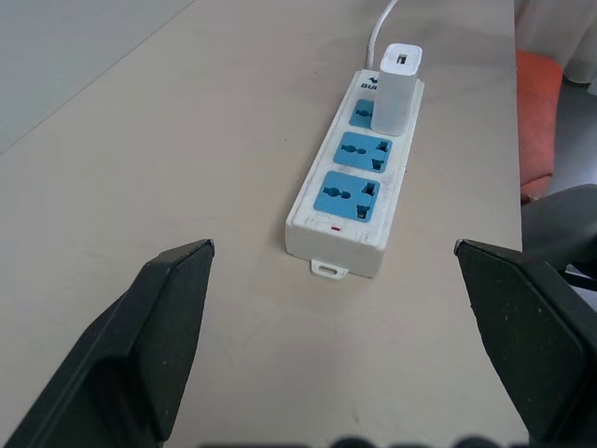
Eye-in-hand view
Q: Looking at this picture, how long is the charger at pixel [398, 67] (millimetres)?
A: 61 mm.
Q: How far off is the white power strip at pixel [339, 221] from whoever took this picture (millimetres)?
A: 216 mm.
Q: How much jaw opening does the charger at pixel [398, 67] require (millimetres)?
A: 23 mm.
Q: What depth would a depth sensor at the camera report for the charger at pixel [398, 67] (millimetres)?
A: 234 mm.
